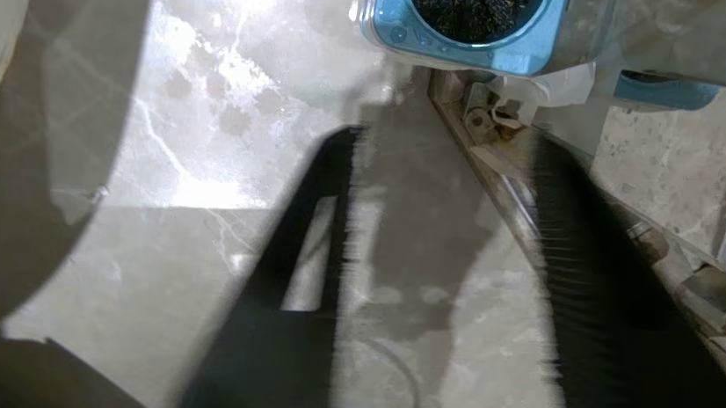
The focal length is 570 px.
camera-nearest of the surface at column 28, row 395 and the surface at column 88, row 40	surface at column 88, row 40
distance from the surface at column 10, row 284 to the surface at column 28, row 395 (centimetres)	10.7
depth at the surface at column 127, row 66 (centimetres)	46.2
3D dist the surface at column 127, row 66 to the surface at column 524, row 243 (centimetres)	37.2
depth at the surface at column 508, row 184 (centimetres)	47.5
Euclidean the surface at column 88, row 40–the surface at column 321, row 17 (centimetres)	18.6
